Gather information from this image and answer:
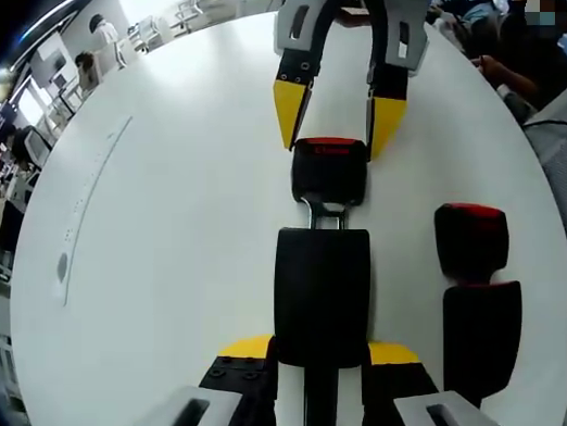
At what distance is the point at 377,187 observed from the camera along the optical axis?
6.17 inches

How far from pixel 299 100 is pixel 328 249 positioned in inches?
3.81

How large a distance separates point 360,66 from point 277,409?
1.128 feet

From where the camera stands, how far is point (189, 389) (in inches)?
2.24

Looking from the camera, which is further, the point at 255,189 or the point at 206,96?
the point at 206,96

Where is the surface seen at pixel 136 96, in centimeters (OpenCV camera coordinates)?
(-27.6, -21.5, 32.0)

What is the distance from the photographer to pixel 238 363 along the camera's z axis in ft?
0.258

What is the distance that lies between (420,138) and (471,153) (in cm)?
5.5

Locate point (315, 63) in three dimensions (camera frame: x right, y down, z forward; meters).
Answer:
(0.017, -0.098, 0.127)

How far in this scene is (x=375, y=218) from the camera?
0.147m

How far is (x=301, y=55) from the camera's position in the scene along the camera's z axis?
0.410 feet

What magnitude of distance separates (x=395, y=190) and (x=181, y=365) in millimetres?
199

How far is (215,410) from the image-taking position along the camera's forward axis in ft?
0.158

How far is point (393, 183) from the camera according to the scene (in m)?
0.156

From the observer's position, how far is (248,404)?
0.054 meters

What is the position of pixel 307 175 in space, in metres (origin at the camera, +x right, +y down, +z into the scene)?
(0.016, -0.024, 0.148)

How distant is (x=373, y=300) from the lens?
0.124m

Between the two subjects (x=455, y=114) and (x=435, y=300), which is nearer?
(x=435, y=300)

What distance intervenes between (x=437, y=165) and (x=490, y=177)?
60 mm

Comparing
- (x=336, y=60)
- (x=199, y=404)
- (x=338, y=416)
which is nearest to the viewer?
(x=199, y=404)

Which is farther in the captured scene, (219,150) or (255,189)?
(219,150)

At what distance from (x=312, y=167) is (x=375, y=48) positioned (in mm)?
95

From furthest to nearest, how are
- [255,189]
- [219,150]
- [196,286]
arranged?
1. [219,150]
2. [255,189]
3. [196,286]
